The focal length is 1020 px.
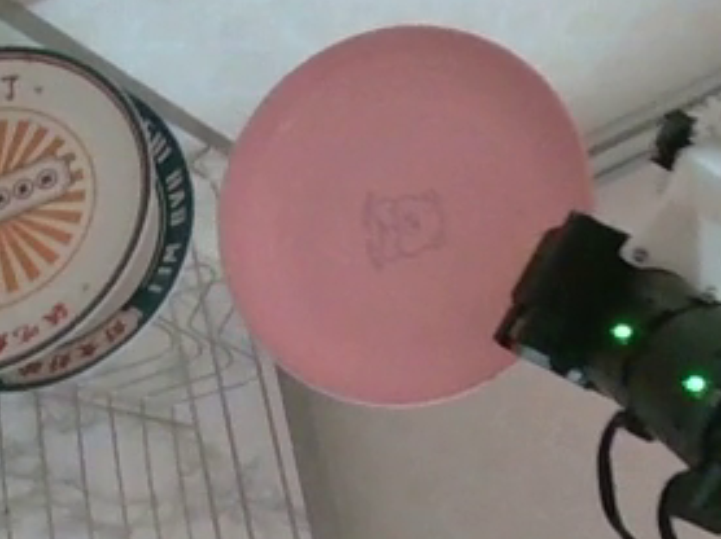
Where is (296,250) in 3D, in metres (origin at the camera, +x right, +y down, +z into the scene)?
(-0.033, -0.009, 0.552)

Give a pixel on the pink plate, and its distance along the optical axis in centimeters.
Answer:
(400, 213), 54.9 centimeters

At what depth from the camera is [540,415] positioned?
83.1 centimetres

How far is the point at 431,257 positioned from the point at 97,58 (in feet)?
0.845

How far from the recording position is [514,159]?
0.530 meters

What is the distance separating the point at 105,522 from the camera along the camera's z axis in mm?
642

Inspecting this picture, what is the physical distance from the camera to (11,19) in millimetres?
607

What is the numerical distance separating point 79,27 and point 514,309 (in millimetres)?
340

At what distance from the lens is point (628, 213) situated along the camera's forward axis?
845 mm

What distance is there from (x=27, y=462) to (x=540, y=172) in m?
0.344

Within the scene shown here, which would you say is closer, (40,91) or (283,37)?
(40,91)

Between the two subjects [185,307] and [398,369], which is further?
[185,307]

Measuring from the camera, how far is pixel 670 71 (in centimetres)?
79.8

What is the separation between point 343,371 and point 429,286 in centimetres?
6.4

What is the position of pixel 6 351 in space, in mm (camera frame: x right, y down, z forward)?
(-166, 40, 492)

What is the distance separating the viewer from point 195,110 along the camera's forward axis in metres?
0.722

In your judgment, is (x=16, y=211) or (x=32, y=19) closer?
(x=16, y=211)

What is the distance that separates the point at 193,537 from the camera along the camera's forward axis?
2.325 feet
